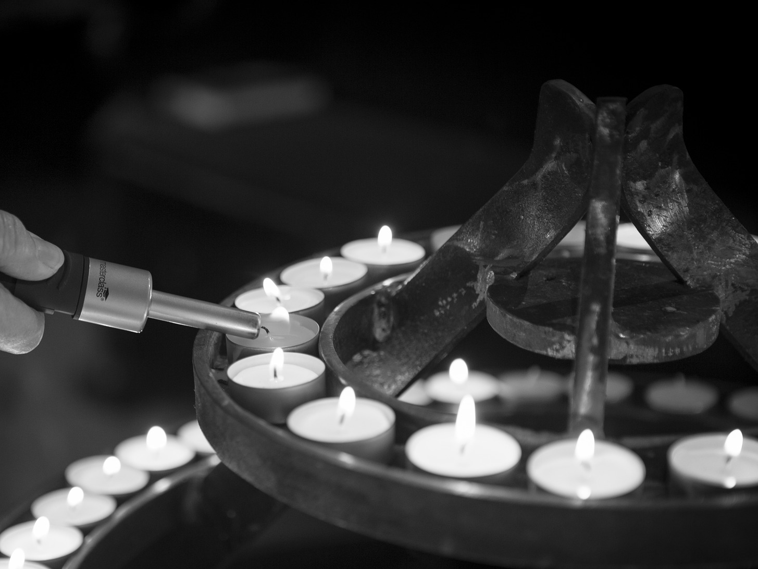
narrower than 0.7 inches, the aluminum candle cup at pixel (278, 386)?
No

How wide should I open the fingers to get around the metal rod at pixel (599, 268), in inches?
I'd estimate 0.5 inches.

Looking at this picture, how long is the candle at pixel (585, 469), in inches?
1.5 inches end to end.

From this vantage point, how far off is the metal rod at pixel (599, 268), in inches?
20.2 inches from the camera.

